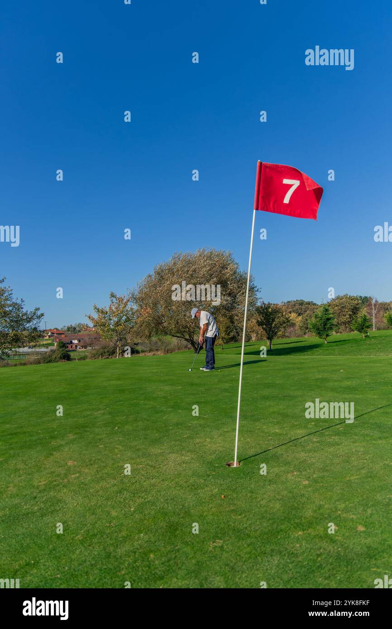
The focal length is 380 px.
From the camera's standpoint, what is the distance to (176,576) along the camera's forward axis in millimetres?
3002

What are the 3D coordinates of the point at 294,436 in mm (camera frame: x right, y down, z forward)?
(1707, 2098, 6582)

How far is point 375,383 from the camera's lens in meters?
11.1

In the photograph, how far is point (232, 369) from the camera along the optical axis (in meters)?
15.6

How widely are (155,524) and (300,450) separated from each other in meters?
2.84

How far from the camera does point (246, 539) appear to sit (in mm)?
3500

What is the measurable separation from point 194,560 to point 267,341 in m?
55.7

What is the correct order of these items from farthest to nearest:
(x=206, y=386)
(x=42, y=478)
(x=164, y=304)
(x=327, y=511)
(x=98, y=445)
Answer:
(x=164, y=304)
(x=206, y=386)
(x=98, y=445)
(x=42, y=478)
(x=327, y=511)

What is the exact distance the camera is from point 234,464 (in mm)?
5289

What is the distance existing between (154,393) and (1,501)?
6.37m

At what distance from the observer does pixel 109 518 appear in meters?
3.93

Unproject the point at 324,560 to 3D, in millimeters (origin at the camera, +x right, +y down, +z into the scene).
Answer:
(1065, 2045, 3164)

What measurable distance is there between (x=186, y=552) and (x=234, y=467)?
2.00 meters

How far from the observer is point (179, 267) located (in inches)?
1662

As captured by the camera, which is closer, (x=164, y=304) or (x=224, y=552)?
(x=224, y=552)

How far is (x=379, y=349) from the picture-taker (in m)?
31.3

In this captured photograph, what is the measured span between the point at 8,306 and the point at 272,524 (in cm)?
4456

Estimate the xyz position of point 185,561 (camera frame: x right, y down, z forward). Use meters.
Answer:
(-0.09, 2.07, 3.20)

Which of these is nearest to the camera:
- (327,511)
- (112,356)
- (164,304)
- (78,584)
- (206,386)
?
(78,584)

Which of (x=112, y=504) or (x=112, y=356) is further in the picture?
(x=112, y=356)

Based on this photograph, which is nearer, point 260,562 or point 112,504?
point 260,562

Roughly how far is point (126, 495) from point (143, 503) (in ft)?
1.09

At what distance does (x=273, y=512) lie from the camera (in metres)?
3.95
